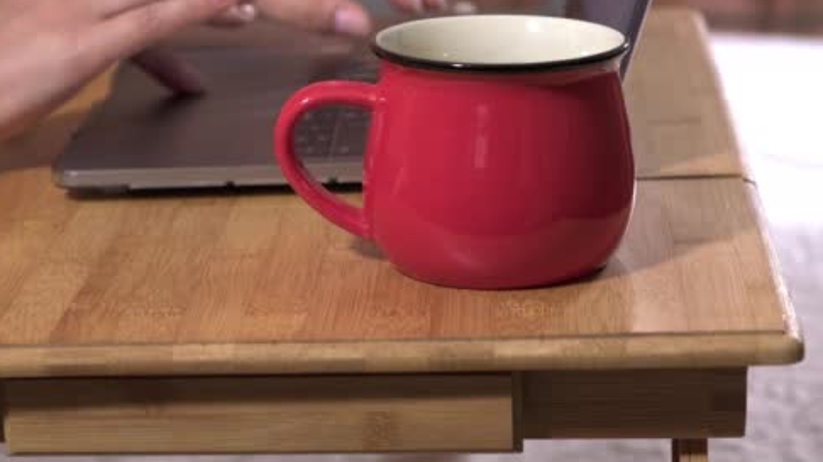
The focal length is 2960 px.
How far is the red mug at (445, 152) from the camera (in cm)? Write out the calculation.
Edges: (273, 152), (632, 152)
Real span ≈ 12.0 cm
Span in the image = 632 − 273 = 359 px
Depth = focal length × real span / span in the image = 2960 × 12.0 / 359 = 98.9 cm
